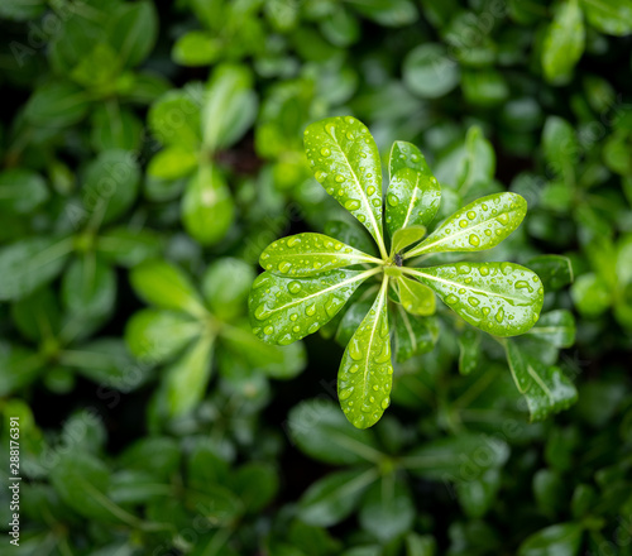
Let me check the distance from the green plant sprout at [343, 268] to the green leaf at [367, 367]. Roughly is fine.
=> The Euclidean distance from the green plant sprout at [343, 268] to the green leaf at [367, 367] measures 3 cm.
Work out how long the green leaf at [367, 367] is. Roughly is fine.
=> Lengthwise, the green leaf at [367, 367] comes in at around 4 cm.
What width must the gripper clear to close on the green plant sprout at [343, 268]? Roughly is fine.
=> To fit around the green plant sprout at [343, 268], the fingers should spread 9 cm.
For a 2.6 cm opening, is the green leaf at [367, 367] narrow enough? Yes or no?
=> Yes
